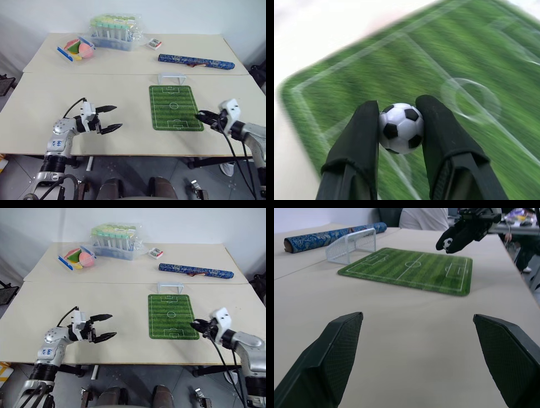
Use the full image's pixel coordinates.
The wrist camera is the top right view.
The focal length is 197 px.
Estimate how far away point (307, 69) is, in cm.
16.3
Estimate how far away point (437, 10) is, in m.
0.206
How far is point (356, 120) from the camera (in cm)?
7.9
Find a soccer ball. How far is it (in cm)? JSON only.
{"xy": [401, 127], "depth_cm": 8.0}
